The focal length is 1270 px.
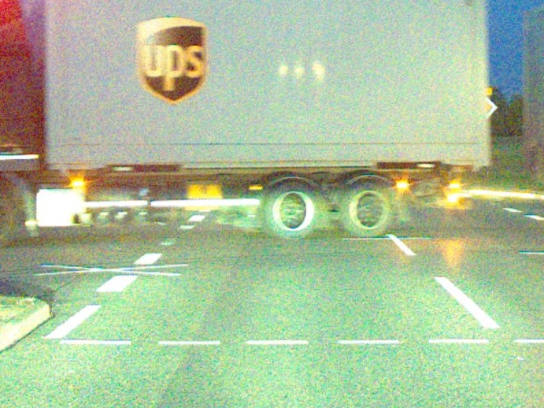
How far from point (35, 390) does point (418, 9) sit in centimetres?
1415

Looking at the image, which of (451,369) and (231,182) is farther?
(231,182)

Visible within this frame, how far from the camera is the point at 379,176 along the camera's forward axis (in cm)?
2119

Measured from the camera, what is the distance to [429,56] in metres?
21.0

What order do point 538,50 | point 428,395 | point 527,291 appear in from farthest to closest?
point 538,50 → point 527,291 → point 428,395

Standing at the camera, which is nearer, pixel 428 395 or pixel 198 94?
pixel 428 395

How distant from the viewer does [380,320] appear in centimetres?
1110

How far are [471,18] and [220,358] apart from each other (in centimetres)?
1333

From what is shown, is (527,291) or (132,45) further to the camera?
(132,45)

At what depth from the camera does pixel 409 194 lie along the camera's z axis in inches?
846

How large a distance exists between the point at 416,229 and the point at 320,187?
2.93 m

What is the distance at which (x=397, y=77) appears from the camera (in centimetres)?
2086

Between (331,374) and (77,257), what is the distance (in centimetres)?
905

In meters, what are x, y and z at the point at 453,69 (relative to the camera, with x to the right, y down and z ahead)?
(3.05, -2.14, 21.16)

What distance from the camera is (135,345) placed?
9.74m

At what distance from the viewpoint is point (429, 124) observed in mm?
21057

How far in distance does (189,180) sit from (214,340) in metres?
10.5

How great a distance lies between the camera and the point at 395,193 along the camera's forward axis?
69.0ft

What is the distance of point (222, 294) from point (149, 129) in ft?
22.8

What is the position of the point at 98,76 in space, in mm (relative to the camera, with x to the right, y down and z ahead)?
(-2649, -1863, 19396)

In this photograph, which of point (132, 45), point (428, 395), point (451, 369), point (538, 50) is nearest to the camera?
point (428, 395)

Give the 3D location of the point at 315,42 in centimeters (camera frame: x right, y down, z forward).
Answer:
(70, -248, 2040)

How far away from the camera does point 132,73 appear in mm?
19538
